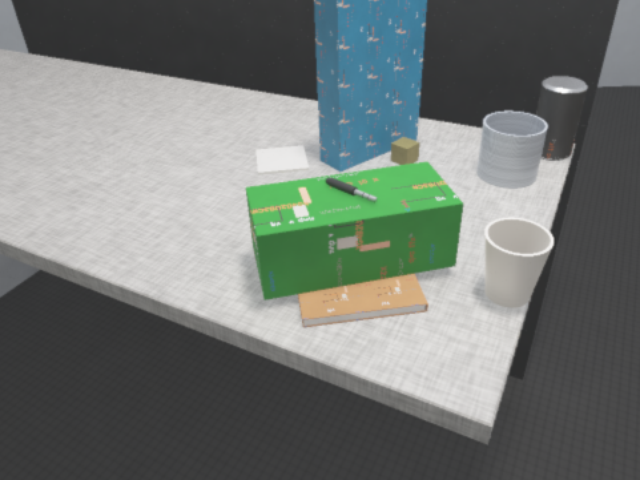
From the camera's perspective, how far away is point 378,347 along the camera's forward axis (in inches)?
22.79

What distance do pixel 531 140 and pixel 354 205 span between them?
0.33m

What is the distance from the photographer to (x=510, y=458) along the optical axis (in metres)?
1.44

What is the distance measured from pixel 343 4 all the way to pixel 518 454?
1221 mm

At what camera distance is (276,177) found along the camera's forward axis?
879 millimetres

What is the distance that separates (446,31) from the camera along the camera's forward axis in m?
1.18

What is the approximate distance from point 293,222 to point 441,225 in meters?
0.17

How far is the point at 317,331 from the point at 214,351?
1236 millimetres

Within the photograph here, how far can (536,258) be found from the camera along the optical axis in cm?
56.8

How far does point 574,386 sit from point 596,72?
0.94m

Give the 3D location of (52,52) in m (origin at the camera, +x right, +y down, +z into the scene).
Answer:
(-0.897, -0.629, 1.817)

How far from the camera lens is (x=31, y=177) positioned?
906mm

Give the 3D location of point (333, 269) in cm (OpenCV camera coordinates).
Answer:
(1.5, 3.3, 62.1)

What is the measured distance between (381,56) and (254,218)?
380 millimetres

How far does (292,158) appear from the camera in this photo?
91.9 cm

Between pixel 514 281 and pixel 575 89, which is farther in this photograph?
pixel 575 89

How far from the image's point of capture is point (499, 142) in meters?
0.79

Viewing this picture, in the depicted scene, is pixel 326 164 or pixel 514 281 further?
pixel 326 164

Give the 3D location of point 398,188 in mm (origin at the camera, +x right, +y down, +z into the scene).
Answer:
(92, -61, 639)

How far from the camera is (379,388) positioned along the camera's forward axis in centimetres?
54.6
